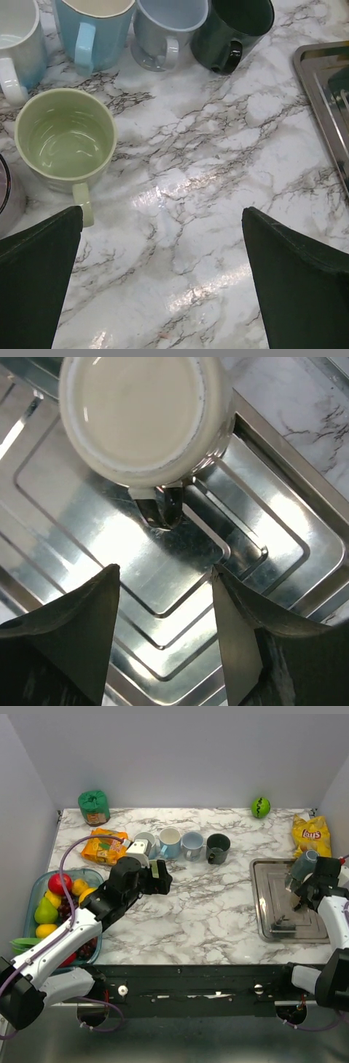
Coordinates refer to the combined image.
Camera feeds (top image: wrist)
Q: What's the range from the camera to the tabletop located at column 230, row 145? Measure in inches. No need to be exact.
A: 16 in
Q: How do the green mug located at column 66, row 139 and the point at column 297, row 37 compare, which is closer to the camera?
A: The green mug located at column 66, row 139
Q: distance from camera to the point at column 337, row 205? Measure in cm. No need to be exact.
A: 43 cm
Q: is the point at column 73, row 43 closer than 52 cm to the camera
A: Yes
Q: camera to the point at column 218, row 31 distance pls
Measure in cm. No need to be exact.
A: 35 cm
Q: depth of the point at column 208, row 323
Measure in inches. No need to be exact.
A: 13 in
